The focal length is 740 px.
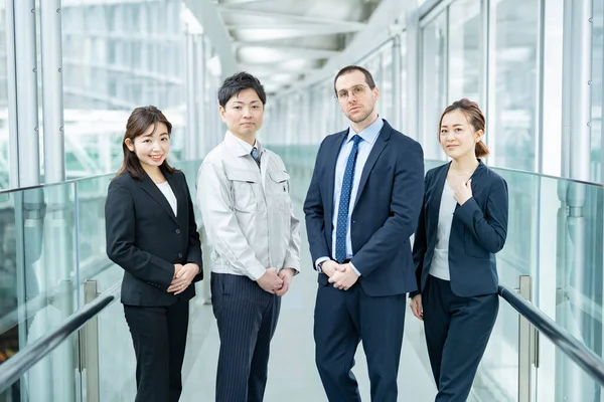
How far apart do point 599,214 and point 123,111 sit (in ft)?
18.1

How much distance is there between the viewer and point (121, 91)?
720 centimetres

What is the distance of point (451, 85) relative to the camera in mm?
8680

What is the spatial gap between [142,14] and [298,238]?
5528 mm

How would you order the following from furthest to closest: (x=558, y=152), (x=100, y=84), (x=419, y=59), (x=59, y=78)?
(x=419, y=59)
(x=100, y=84)
(x=558, y=152)
(x=59, y=78)

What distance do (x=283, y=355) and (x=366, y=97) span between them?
3158 millimetres

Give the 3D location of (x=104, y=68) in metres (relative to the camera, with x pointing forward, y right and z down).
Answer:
(6.60, -1.77, -1.19)

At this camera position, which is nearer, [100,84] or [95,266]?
[95,266]

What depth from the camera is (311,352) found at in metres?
5.67

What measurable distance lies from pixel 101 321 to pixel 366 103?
1.48 m

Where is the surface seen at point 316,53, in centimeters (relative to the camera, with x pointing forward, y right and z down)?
(1842, 36, -368)

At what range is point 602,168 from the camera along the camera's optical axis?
13.1 ft

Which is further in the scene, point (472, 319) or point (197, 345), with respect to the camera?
point (197, 345)

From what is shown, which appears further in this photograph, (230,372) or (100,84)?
(100,84)

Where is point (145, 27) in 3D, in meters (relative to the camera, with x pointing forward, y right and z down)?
(8.11, -1.72, -1.91)

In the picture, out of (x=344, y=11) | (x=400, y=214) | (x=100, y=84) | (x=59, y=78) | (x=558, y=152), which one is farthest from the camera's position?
(x=344, y=11)

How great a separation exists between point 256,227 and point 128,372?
1446 millimetres

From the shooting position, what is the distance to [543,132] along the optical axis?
5.28 metres

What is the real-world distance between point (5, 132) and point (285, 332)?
9.04ft

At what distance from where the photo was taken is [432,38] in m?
9.23

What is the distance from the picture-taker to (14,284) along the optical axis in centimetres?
233

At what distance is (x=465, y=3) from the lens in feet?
25.7

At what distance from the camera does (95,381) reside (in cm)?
307
